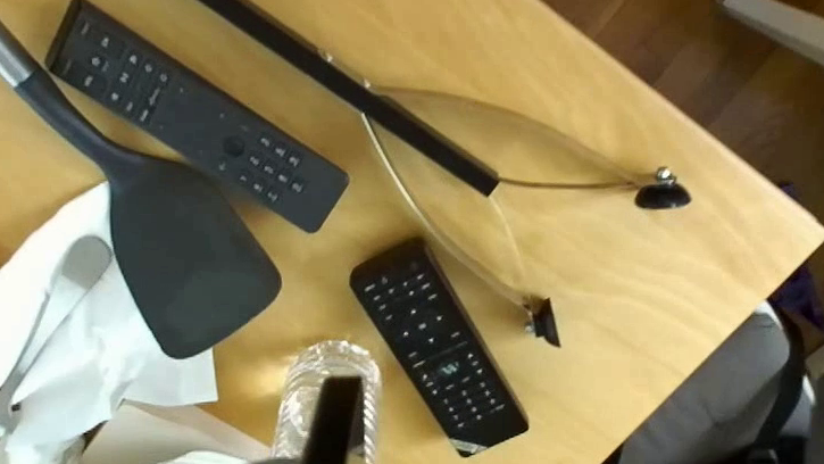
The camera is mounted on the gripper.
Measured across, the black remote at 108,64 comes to 44 mm.
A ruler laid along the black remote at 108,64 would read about 178 mm.
